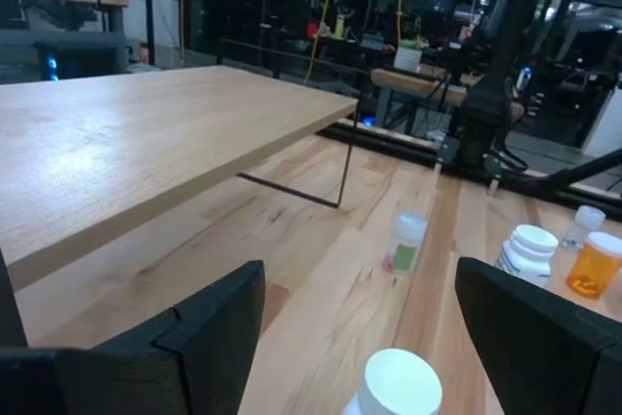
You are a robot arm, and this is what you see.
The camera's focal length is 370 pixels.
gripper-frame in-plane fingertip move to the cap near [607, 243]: 30.0 cm to the right, 11.7 cm down
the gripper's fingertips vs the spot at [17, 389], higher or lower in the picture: higher
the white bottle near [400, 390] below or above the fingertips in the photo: below
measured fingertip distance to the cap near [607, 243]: 42.4 cm
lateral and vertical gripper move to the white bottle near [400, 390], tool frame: 2.5 cm to the right, 8.4 cm down
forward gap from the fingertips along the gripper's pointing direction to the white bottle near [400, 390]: 4.1 cm
